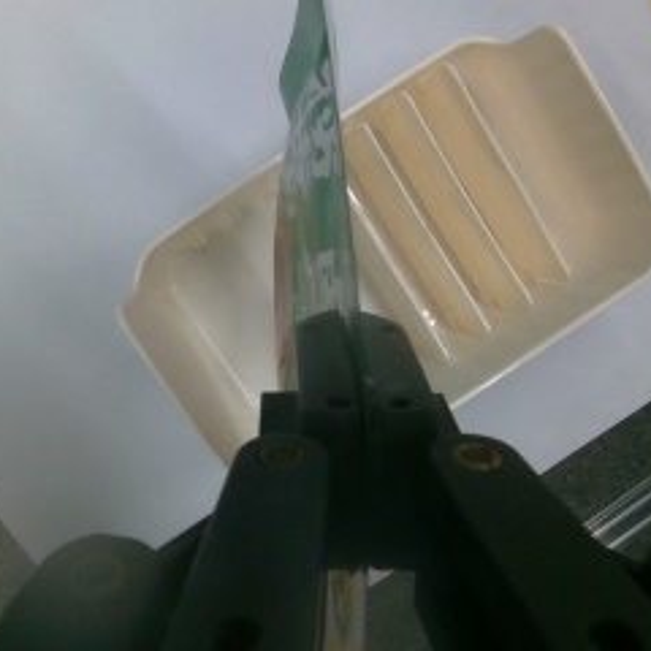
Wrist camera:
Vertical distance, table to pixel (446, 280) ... 3.4 cm
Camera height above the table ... 34.8 cm
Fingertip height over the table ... 23.9 cm
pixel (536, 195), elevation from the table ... 4.2 cm
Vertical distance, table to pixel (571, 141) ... 6.5 cm
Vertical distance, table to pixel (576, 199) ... 5.2 cm
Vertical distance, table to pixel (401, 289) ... 1.7 cm
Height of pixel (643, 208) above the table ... 8.2 cm
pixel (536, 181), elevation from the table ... 4.2 cm
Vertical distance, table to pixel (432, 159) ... 3.2 cm
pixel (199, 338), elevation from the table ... 0.0 cm
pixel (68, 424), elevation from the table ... 0.0 cm
